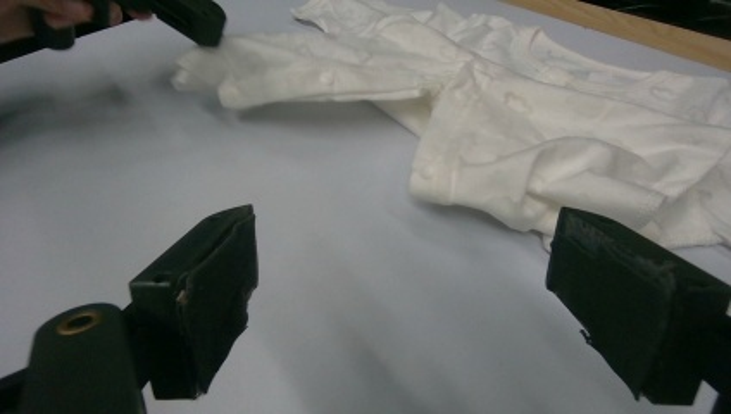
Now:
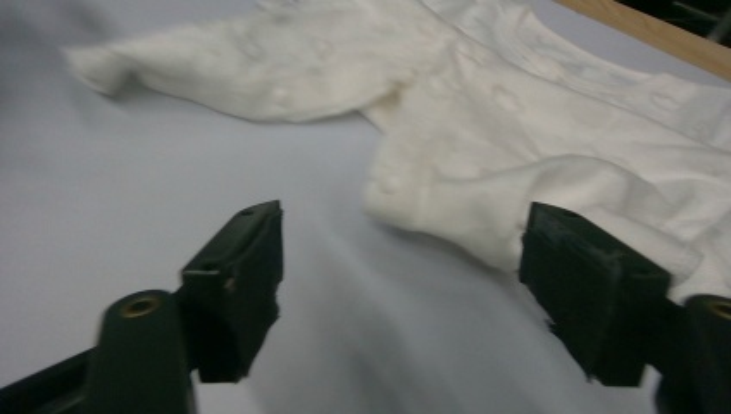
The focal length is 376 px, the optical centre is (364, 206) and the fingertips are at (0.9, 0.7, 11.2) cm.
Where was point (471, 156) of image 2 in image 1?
[489, 146]
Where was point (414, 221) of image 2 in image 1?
[448, 197]
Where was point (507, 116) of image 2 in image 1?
[518, 115]
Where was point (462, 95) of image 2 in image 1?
[480, 103]
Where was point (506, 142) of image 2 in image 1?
[517, 135]
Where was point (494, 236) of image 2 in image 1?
[510, 202]
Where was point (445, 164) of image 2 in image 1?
[469, 154]
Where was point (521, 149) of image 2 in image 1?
[529, 138]
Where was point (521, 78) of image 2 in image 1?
[528, 85]
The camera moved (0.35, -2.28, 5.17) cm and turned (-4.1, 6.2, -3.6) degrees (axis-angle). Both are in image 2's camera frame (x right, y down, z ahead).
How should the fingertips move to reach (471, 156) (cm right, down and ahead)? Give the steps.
Match in image 1: (489, 146)
Lens distortion: small
Corrected for the turn = (489, 146) rotated by (4.1, -6.2, 3.6) degrees = (451, 127)
Disparity in y = 127 - 156 = -29 px
Pixels from centre = 127 - 206 = -79 px
Depth = (focal length × move down - pixels from centre × move ahead) / disparity = (376 × (-2.28) - (-79) × 5.17) / (-29) = (-857.28 - (-408.43)) / (-29) = -448.85 / (-29) = 15.5 cm
Right of the camera = (x - centre x) × depth / focal length = (471 - 364) × 15.5 / 376 = 4.4 cm
Down from the camera = (y - centre y) × depth / focal length = (156 - 206) × 15.5 / 376 = -2.1 cm
From the fingertips = (right, down, depth) - fingertips = (4.4, -2.1, 15.5) - (0.9, 0.7, 11.2) = (3.5, -2.8, 4.3) cm
Would the fingertips close on that exact spot? no
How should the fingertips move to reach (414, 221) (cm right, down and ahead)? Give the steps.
Match in image 1: (448, 197)
Lens distortion: small
Corrected for the turn = (448, 197) rotated by (4.1, -6.2, 3.6) degrees = (408, 174)
Disparity in y = 174 - 221 = -47 px
Pixels from centre = 174 - 206 = -32 px
Depth = (focal length × move down - pixels from centre × move ahead) / disparity = (376 × (-2.28) - (-32) × 5.17) / (-47) = (-857.28 - (-165.44)) / (-47) = -691.84 / (-47) = 14.7 cm
Right of the camera = (x - centre x) × depth / focal length = (414 - 364) × 14.7 / 376 = 2.0 cm
Down from the camera = (y - centre y) × depth / focal length = (221 - 206) × 14.7 / 376 = 0.6 cm
From the fingertips = (right, down, depth) - fingertips = (2.0, 0.6, 14.7) - (0.9, 0.7, 11.2) = (1.1, -0.1, 3.5) cm
Would the fingertips close on that exact spot? no
